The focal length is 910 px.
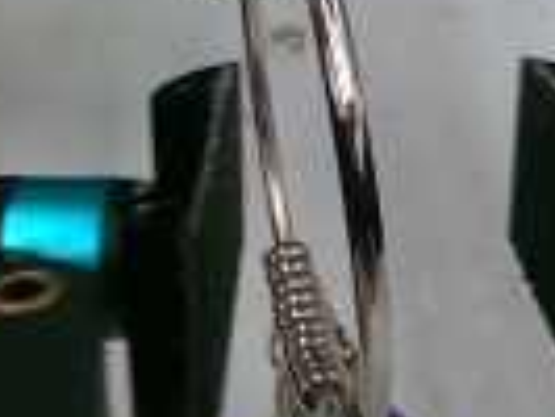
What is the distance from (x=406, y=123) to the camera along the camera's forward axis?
358 millimetres

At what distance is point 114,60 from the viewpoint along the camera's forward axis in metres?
0.414

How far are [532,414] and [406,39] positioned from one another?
0.611 ft

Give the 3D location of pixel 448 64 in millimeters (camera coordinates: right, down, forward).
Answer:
(73, -62, 382)

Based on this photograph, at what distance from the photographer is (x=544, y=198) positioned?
0.386 ft

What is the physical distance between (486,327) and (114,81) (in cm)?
20.1

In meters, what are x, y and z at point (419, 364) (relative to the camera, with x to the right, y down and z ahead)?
(0.043, 0.047, 0.283)

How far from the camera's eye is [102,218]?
84 millimetres

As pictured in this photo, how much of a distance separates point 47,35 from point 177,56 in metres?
0.073

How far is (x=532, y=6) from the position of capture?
40.2cm

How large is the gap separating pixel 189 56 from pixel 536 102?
0.988 feet

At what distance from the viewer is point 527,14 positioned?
39.8cm

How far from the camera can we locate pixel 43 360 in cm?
6.6

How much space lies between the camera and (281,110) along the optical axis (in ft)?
1.225

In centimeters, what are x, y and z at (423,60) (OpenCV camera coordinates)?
(6.3, -6.4, 38.5)

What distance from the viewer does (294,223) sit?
0.329 m

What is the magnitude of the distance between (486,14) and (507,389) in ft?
0.630
